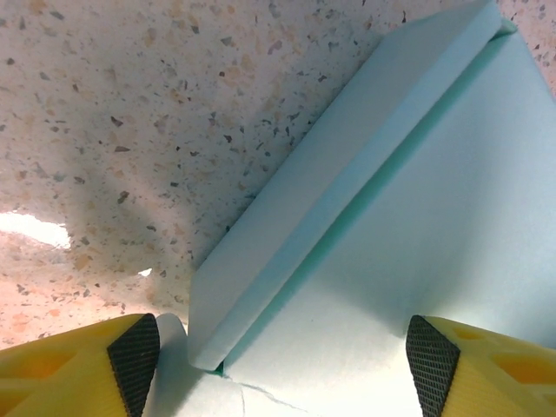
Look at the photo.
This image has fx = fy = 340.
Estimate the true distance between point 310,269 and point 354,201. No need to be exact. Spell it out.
Two centimetres
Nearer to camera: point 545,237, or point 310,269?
Point 310,269
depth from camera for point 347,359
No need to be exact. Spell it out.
Nine centimetres
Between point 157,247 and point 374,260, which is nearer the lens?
Point 374,260
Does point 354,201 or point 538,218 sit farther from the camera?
Point 538,218
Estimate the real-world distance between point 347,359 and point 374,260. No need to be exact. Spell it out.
Three centimetres
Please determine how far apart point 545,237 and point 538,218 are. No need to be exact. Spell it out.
One centimetre
